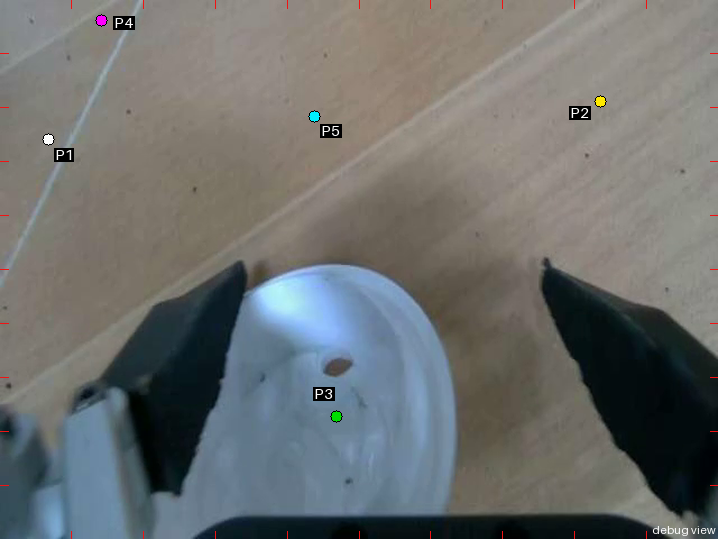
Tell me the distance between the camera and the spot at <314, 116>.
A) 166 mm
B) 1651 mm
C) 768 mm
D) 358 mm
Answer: A
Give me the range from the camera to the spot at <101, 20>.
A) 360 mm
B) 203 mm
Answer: B
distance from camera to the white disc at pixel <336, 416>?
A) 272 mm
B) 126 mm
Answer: B
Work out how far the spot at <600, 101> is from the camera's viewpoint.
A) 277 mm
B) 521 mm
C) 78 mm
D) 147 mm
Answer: D
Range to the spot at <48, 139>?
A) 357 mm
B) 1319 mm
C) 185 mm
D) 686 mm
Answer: C
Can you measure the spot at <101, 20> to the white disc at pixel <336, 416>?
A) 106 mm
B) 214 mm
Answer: B
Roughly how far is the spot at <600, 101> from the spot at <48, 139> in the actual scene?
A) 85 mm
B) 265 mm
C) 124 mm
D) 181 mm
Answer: B
